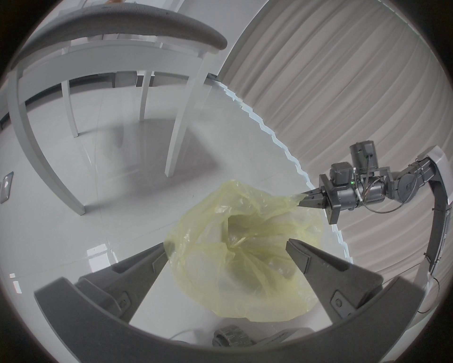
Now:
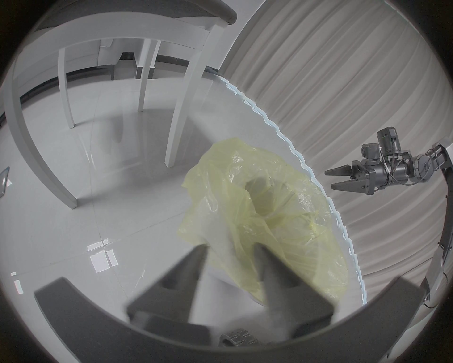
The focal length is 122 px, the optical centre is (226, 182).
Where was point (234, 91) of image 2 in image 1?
[232, 97]
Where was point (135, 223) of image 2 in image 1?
[139, 228]
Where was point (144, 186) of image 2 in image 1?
[147, 195]
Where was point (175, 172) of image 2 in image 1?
[174, 181]
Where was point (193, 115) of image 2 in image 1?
[191, 124]
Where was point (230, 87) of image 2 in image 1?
[229, 93]
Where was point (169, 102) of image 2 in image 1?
[169, 112]
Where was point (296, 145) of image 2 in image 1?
[292, 151]
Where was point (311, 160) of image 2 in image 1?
[307, 165]
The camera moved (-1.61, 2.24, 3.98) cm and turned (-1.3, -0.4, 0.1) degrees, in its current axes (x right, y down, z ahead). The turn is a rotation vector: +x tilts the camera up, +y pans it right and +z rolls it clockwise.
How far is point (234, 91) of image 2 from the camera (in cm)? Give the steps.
Match in image 1: (232, 97)
Lens distortion: too large to triangulate
Estimated depth ≈ 139.4 cm
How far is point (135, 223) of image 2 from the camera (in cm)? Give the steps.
Match in image 1: (139, 228)
Lens distortion: too large to triangulate
Estimated depth ≈ 27.0 cm
